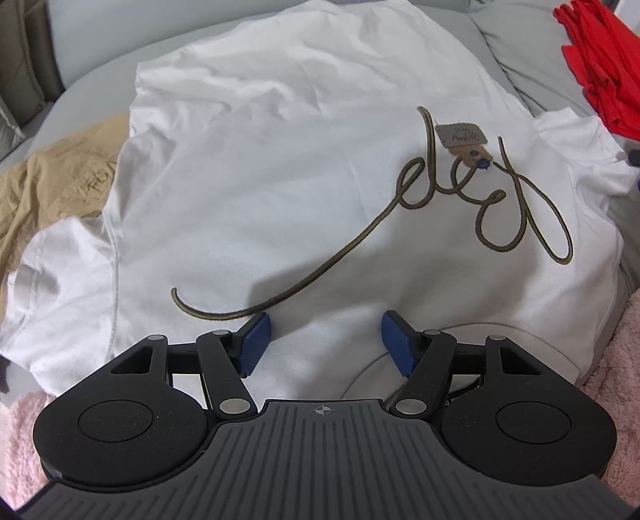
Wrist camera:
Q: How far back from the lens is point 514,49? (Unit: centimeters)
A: The camera is 29.3 cm from point 514,49.
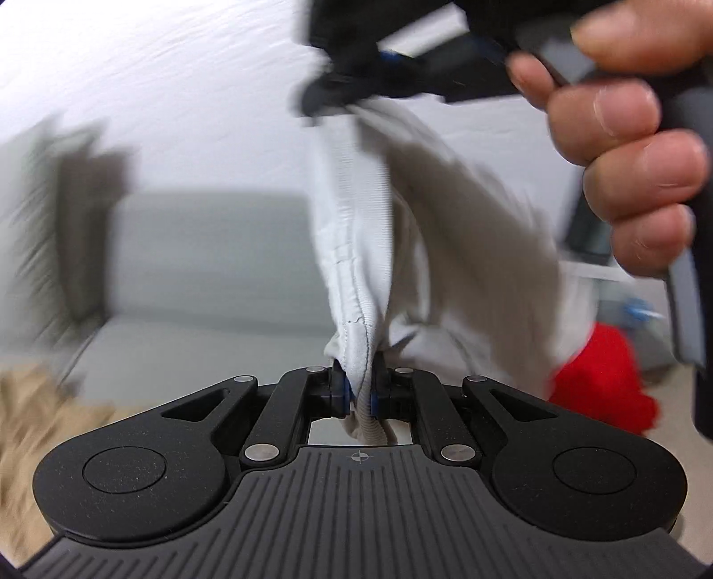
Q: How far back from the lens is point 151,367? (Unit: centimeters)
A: The camera is 50.5 cm from point 151,367.
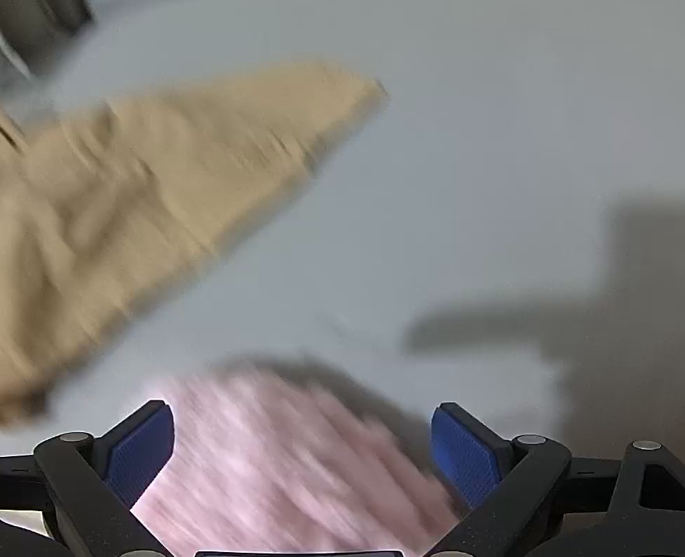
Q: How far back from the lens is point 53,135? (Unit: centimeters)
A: The camera is 40.7 cm from point 53,135.
